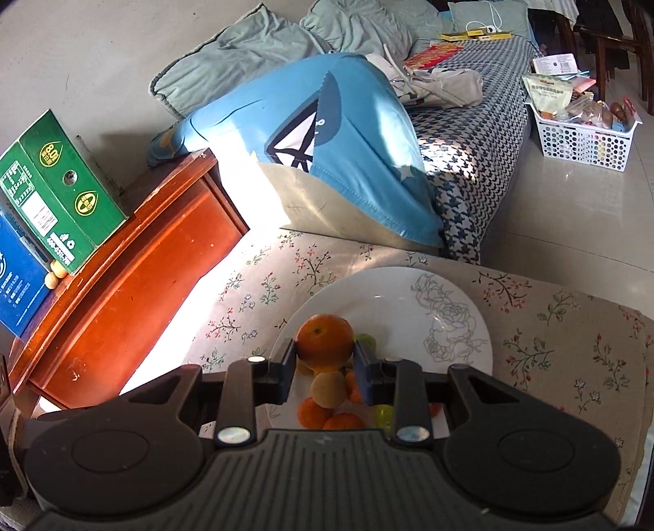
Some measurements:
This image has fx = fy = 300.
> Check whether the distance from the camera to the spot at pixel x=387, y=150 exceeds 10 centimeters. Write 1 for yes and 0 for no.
1
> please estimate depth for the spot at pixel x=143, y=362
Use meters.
About 0.415 meters.
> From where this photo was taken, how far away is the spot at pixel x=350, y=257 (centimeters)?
About 35.1 centimeters.
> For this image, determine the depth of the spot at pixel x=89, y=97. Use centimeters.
About 50.1 centimeters.
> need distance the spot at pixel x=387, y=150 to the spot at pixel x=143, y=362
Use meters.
About 0.458 meters.
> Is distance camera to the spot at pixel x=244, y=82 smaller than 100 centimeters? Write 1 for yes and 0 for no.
1
